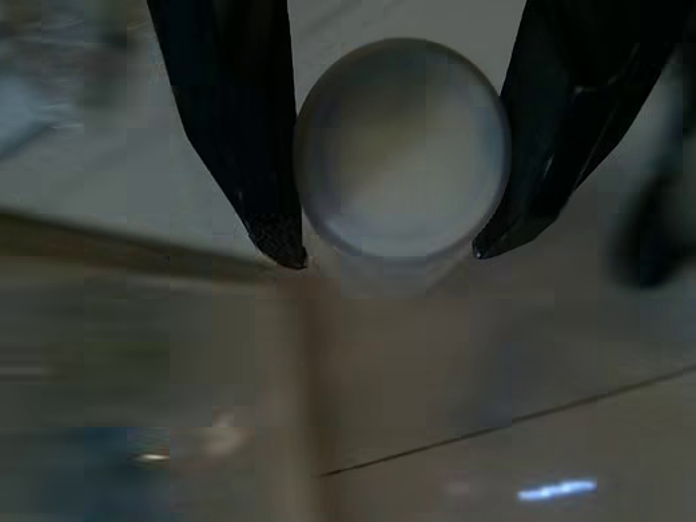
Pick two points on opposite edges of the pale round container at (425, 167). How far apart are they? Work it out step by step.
Physical size ~ 3.4 cm
Edge pixels: (295, 167), (508, 167)
Apparent size = 508 - 295 = 213 px
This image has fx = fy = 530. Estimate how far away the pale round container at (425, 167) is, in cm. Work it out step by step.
Depth = focal length * physical size / apparent size = 530 * 3.4 / 213 = 8.5 cm
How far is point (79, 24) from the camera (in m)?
0.87
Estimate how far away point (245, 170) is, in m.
0.08
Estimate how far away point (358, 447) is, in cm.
86.9
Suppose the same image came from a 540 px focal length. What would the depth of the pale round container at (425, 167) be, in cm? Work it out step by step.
Depth = focal length * physical size / apparent size = 540 * 3.4 / 213 = 8.6 cm
